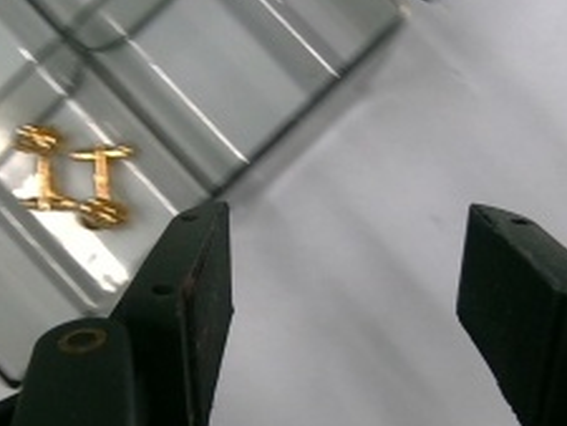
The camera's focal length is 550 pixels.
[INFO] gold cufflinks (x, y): (102, 213)
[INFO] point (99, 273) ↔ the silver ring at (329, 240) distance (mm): Can't see any silver ring
